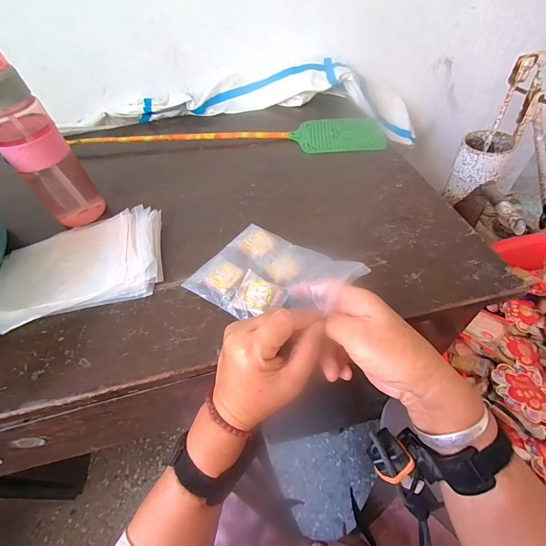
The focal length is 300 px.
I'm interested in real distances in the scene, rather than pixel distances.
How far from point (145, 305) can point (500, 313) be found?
0.702m

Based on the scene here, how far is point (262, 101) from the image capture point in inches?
26.68

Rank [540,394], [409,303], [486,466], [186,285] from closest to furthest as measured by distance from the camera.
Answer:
[486,466] → [409,303] → [186,285] → [540,394]

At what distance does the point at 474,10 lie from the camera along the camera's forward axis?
65.8 cm

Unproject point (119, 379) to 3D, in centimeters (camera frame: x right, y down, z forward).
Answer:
(-15.6, 10.9, 30.3)

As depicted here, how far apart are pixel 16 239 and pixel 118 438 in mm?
336

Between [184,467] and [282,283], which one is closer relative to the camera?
[184,467]

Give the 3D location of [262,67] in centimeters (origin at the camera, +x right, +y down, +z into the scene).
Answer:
(-2.4, -46.5, 67.2)

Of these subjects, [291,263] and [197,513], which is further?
[291,263]

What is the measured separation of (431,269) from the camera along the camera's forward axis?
14.43 inches

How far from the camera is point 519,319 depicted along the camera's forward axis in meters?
0.621

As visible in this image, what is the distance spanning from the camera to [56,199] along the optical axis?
1.481ft

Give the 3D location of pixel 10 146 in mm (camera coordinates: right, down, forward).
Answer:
(-326, -158, 370)

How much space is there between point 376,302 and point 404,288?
11.0cm

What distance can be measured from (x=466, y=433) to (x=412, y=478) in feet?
0.221

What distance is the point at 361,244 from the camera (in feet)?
1.319

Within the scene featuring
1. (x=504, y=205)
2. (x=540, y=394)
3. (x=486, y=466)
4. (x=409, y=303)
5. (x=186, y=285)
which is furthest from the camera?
(x=504, y=205)

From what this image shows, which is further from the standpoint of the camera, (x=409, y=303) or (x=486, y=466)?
(x=409, y=303)

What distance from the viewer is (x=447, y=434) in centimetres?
23.7

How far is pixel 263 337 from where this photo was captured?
247 millimetres

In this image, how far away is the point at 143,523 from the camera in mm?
262

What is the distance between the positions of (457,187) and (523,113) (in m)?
0.180

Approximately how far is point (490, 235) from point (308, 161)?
67.3 cm
